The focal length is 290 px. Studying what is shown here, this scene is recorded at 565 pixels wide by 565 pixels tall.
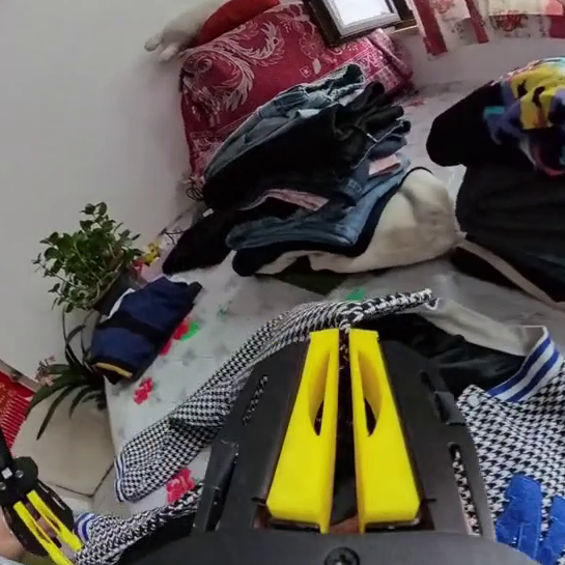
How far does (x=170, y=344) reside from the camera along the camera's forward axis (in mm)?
704

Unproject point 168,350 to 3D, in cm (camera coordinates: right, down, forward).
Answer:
(-28.8, 16.0, 69.0)

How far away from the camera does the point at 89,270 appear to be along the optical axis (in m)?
0.891

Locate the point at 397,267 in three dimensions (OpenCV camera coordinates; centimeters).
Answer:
(19.8, -3.0, 48.2)

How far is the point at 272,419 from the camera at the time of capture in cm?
7.6

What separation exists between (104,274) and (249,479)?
3.435 ft

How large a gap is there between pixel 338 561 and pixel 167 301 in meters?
0.824

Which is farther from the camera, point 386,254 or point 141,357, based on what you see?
point 141,357

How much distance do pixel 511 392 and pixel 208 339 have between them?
0.568 metres

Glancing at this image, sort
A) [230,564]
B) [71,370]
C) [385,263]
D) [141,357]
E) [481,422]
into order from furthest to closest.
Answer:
[71,370] → [141,357] → [385,263] → [481,422] → [230,564]

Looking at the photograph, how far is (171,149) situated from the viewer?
1.249 m

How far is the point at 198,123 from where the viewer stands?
3.797ft

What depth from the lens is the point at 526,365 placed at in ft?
0.752

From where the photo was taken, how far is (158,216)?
50.57 inches

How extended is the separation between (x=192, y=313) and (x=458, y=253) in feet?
2.060

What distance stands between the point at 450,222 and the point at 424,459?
0.476m

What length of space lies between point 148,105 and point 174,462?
4.440 feet

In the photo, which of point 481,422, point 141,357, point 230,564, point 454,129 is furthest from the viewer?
point 141,357

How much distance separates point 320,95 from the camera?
14.55 inches

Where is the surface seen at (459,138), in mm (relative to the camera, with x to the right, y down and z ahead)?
(224, -204, 324)

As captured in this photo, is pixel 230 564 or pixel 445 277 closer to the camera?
pixel 230 564

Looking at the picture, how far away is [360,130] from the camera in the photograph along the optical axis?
35.2 cm

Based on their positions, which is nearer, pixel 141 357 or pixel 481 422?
pixel 481 422
